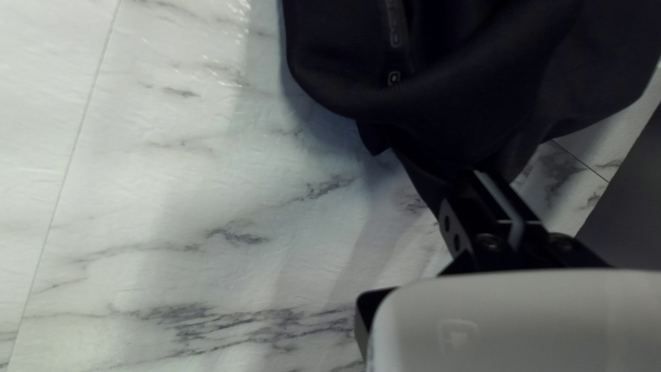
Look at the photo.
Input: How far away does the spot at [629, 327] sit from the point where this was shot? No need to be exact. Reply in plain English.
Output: The image puts the spot at [629, 327] at a depth of 7 cm.
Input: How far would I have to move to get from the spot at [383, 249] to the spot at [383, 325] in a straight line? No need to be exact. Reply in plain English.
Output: A straight line from the spot at [383, 249] to the spot at [383, 325] would be 18 cm long.
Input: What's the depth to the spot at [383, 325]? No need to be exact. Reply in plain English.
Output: In this image, the depth of the spot at [383, 325] is roughly 7 cm.
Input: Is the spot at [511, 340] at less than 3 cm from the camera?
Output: No
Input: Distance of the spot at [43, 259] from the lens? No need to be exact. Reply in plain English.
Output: Along the camera's viewing axis, the spot at [43, 259] is 15 cm out.
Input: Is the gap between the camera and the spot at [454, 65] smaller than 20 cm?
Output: Yes
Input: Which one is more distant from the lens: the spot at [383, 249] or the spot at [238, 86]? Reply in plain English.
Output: Ranking the spot at [383, 249] and the spot at [238, 86] by depth, the farther comes out as the spot at [383, 249].
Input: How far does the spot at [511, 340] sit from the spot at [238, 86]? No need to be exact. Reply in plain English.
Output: The vector from the spot at [238, 86] to the spot at [511, 340] has a length of 14 cm.
